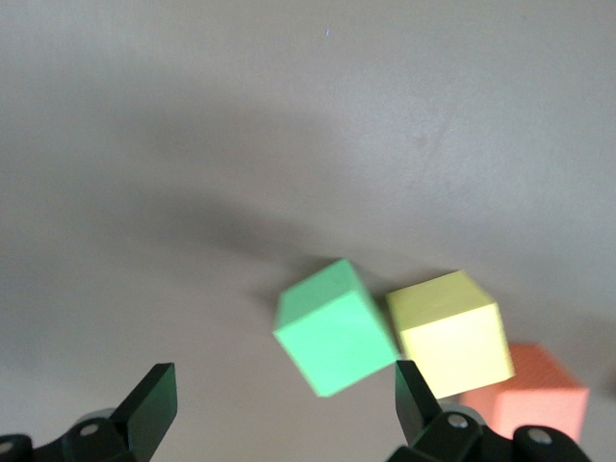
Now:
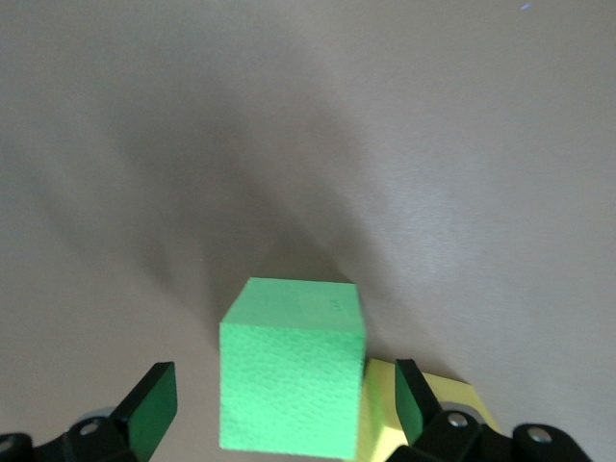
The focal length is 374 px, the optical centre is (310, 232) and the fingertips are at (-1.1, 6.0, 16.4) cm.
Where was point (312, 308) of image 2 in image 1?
[324, 292]
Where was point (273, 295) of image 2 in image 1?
[299, 297]
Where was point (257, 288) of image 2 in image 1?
[289, 298]
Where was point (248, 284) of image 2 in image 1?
[282, 299]
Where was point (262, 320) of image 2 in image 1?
[297, 316]
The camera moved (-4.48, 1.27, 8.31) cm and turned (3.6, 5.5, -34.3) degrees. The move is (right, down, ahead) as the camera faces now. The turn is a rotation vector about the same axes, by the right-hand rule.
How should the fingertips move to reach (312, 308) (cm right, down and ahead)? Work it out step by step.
Same point in image 1: (324, 292)
Lens distortion: small
Without the rotation = (324, 292) rotated by (-3.6, -5.5, 34.3) degrees = (246, 302)
Shift in x = 246 − 312 = -66 px
Pixels from centre = 246 − 310 = -64 px
Depth = (focal length × move right − pixels from centre × move ahead) ÷ shift = (374 × (-4.48) − (-64) × 8.31) ÷ (-66) = (-1675.52 − (-531.84)) ÷ (-66) = -1143.68 ÷ (-66) = 17.3 cm
Right of the camera = (x − centre x) × depth ÷ focal length = (312 − 310) × 17.3 ÷ 374 = 0.1 cm
Down from the camera = (y − centre y) × depth ÷ focal length = (308 − 232) × 17.3 ÷ 374 = 3.5 cm
From the fingertips = (right, down, depth) − fingertips = (0.1, 3.5, 17.3) − (-1.1, 6.0, 16.4) = (1.2, -2.5, 0.9) cm
Between the fingers? no
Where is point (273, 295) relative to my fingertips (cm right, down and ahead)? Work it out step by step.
Same point in image 1: (299, 297)
Lens distortion: small
Without the rotation = (299, 297) rotated by (-3.6, -5.5, 34.3) degrees = (222, 292)
Shift in x = 222 − 273 = -51 px
Pixels from centre = 222 − 310 = -88 px
Depth = (focal length × move right − pixels from centre × move ahead) ÷ shift = (374 × (-4.48) − (-88) × 8.31) ÷ (-51) = (-1675.52 − (-731.28)) ÷ (-51) = -944.24 ÷ (-51) = 18.5 cm
Right of the camera = (x − centre x) × depth ÷ focal length = (273 − 310) × 18.5 ÷ 374 = -1.8 cm
Down from the camera = (y − centre y) × depth ÷ focal length = (295 − 232) × 18.5 ÷ 374 = 3.1 cm
From the fingertips = (right, down, depth) − fingertips = (-1.8, 3.1, 18.5) − (-1.1, 6.0, 16.4) = (-0.7, -2.9, 2.1) cm
Between the fingers? no
